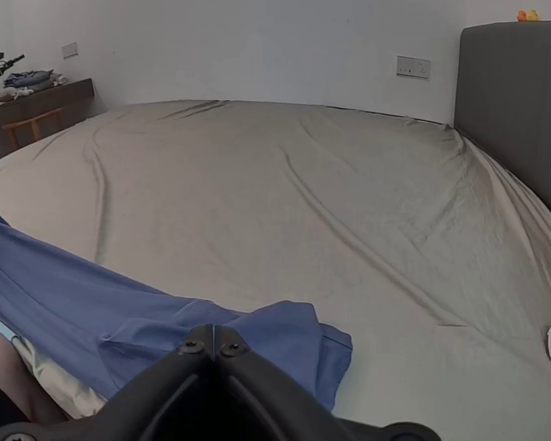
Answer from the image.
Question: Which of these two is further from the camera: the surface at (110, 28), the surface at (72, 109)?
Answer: the surface at (72, 109)

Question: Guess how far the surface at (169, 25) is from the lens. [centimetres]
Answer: around 125 centimeters

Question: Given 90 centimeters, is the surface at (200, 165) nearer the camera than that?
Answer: yes

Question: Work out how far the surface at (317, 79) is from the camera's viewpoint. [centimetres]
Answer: around 131 centimeters

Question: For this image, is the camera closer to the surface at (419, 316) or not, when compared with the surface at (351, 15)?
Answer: yes

